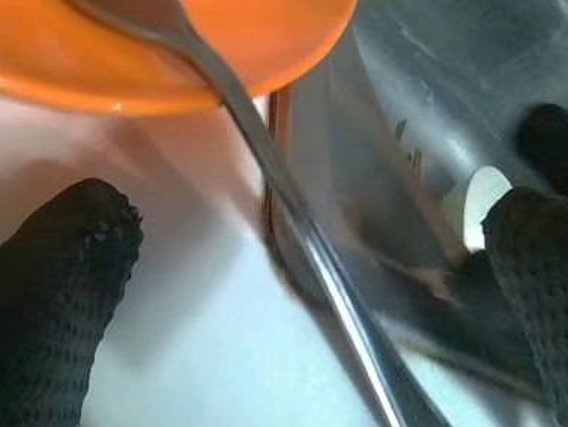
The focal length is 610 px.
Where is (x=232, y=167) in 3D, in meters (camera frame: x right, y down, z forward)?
(-0.013, -0.011, 0.148)

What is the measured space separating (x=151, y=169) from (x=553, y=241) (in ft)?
0.27

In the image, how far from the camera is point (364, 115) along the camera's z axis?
0.20 meters

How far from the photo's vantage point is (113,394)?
110mm

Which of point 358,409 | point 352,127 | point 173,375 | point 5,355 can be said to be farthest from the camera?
point 352,127

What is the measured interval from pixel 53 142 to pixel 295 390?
77 mm

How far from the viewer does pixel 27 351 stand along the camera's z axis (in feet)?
0.21

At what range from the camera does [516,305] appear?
96 millimetres

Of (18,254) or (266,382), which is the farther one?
(266,382)

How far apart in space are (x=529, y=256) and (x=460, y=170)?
53.5 centimetres

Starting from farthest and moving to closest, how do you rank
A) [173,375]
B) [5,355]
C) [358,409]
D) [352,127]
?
[352,127]
[358,409]
[173,375]
[5,355]

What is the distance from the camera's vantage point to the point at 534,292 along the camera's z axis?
8.9 centimetres

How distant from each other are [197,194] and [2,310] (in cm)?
7.5

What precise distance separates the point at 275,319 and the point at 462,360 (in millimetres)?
76

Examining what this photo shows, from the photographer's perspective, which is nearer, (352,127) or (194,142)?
(194,142)

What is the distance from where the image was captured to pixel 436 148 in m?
0.60

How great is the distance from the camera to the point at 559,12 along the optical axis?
20.65 inches

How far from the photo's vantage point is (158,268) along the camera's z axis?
0.410 feet

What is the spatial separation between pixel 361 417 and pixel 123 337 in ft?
0.23

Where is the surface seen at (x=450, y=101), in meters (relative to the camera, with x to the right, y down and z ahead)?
(0.168, -0.113, 0.607)

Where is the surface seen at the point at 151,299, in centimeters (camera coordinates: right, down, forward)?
(-2.7, 1.7, 12.2)

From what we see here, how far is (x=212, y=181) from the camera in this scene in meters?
0.14

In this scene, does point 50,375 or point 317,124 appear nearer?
point 50,375
